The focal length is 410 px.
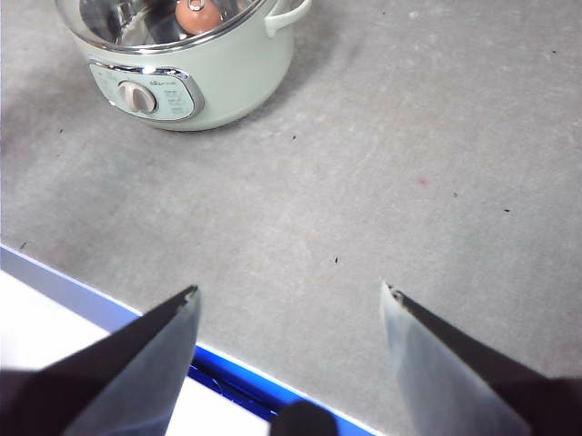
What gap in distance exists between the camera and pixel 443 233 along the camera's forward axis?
419 mm

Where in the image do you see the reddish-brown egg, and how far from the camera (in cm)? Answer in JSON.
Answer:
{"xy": [198, 14], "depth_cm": 47.7}

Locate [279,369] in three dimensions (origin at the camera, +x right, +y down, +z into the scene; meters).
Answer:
(-0.017, 0.140, 0.376)

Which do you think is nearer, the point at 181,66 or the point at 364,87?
the point at 181,66

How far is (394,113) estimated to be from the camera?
1.609 feet

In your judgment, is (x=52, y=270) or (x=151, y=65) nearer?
(x=151, y=65)

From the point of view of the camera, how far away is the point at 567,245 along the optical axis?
403 millimetres

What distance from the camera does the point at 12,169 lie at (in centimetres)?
49.7

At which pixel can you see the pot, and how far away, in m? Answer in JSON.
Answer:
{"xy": [195, 76], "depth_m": 0.405}

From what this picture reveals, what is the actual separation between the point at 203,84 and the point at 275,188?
0.131m

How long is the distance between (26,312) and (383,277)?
360mm

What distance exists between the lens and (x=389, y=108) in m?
0.495

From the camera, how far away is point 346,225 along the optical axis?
17.04 inches

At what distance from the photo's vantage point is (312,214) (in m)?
0.442

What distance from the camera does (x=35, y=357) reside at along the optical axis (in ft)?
1.292

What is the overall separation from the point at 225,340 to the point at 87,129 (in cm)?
32.4

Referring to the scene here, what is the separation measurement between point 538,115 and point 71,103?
57.5 cm

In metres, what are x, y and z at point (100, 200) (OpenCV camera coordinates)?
(-0.225, -0.019, 0.469)

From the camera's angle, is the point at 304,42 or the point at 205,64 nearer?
the point at 205,64
